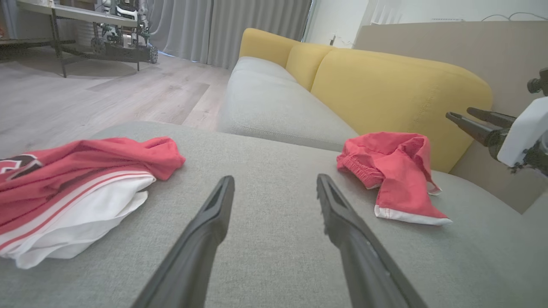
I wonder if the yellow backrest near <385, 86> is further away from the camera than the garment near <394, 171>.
yes

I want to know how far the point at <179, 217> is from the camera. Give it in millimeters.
~246 mm

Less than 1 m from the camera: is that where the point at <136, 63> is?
no

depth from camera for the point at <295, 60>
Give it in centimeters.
~223.1 cm

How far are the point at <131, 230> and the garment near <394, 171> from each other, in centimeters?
~37.6 cm

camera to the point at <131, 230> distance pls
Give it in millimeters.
~218 mm

